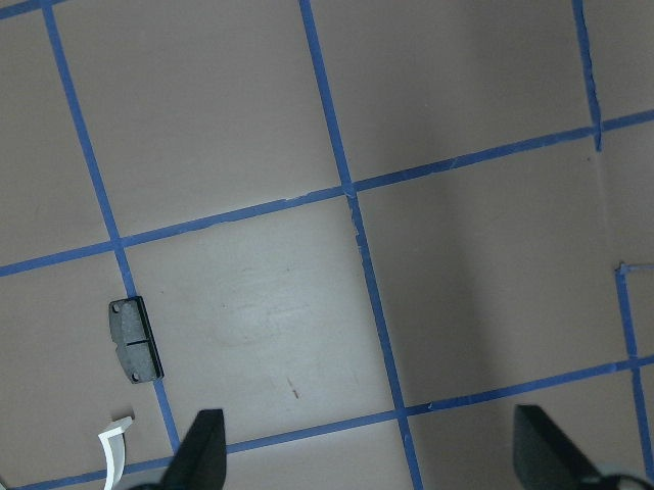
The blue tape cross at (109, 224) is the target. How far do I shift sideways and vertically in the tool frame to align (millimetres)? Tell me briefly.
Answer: It's 235mm to the left and 44mm up.
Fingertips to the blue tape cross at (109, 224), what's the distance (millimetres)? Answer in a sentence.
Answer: Measured at the fingertips, my distance to the blue tape cross at (109, 224) is 399mm.
